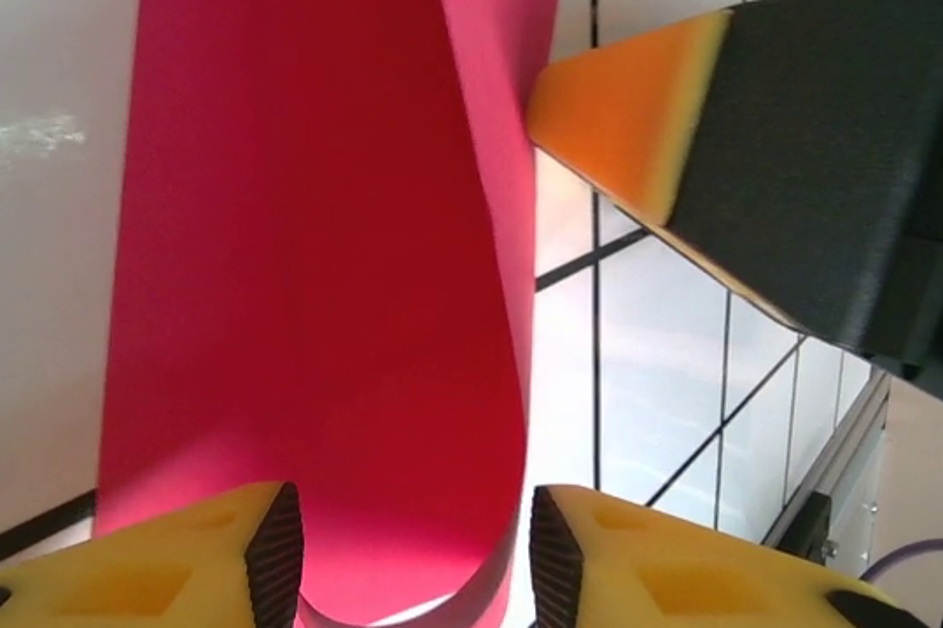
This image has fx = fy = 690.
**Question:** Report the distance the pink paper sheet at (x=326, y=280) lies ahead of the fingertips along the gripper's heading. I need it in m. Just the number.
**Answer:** 0.036

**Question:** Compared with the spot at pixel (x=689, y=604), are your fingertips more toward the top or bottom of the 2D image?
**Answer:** top

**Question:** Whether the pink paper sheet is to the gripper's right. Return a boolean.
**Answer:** false

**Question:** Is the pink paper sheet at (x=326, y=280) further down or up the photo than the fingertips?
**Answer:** up

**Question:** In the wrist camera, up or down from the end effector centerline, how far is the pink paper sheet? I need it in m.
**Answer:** 0.017 up

